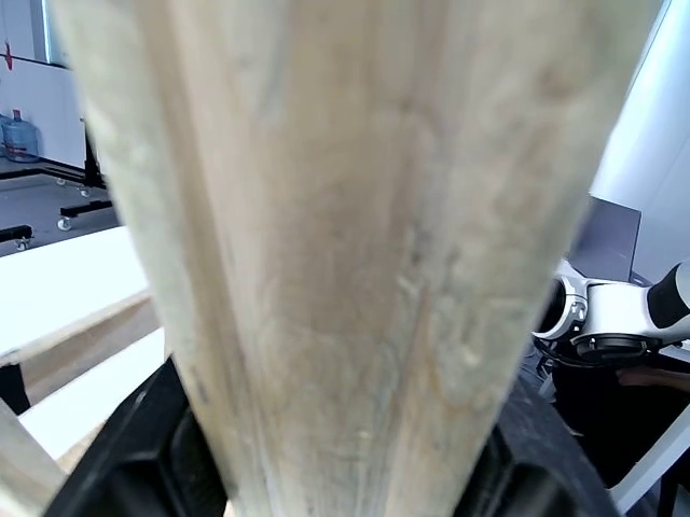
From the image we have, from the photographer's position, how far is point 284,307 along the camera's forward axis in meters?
0.060

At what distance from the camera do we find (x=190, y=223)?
0.188 ft

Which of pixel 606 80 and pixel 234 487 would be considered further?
pixel 234 487

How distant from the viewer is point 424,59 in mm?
48

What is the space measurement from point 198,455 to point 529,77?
8.6cm

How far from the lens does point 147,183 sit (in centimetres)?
5.6

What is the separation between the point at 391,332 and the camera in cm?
6.1

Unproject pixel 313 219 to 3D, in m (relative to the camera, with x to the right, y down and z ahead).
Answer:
(-0.005, -0.011, 0.055)

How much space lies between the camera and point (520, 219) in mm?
53

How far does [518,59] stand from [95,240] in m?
0.681

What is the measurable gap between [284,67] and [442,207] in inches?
1.27

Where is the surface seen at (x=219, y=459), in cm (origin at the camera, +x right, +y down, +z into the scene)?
(-2.5, 3.6, 6.7)

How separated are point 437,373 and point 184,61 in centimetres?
6.6

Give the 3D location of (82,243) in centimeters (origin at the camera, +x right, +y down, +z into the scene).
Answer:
(-43.1, -6.3, 54.0)

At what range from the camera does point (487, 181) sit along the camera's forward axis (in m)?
0.051

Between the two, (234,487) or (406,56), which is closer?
(406,56)

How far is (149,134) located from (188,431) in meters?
0.053

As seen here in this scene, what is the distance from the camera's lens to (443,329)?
0.059 meters

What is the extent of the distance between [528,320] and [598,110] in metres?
0.035

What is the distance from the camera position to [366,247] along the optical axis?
5.6 cm
